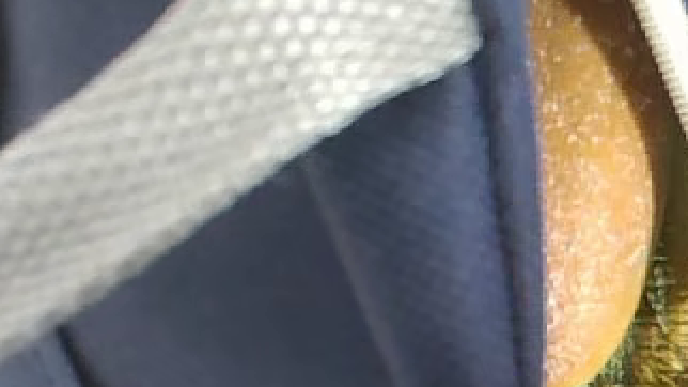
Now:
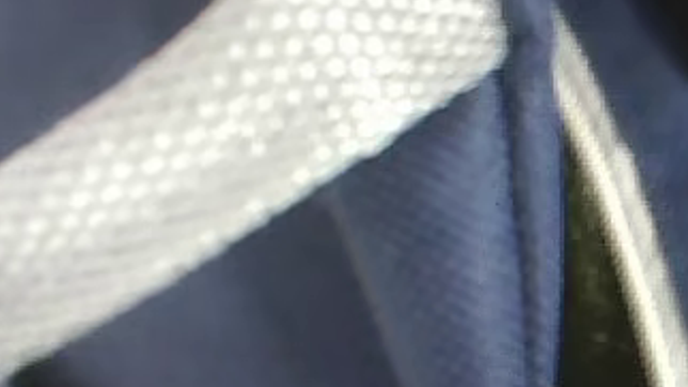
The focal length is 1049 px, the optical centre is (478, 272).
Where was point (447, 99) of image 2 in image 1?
moved
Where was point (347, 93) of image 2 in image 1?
moved
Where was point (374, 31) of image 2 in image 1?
moved
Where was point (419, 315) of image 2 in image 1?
moved
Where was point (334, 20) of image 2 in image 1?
moved
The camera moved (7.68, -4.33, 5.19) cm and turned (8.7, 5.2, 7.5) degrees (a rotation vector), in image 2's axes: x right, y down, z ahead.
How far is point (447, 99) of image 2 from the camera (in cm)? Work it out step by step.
Same point in image 1: it moved, so can't triangulate
Estimated depth ≈ 9.5 cm
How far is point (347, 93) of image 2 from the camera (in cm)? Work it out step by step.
Same point in image 1: it moved, so can't triangulate
Estimated depth ≈ 9.3 cm
